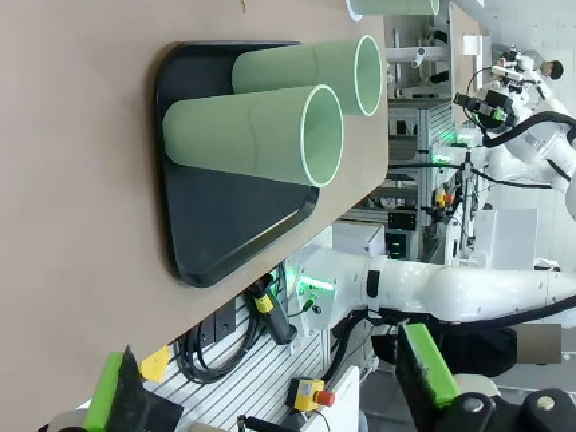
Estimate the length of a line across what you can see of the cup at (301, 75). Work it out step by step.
Real size ≈ 17.1 cm
Edges: (232, 75), (382, 75)
Size in pixels = 382 − 232 = 150 px
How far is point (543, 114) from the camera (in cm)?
97.3
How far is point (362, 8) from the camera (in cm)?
87.9
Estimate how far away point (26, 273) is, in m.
0.33
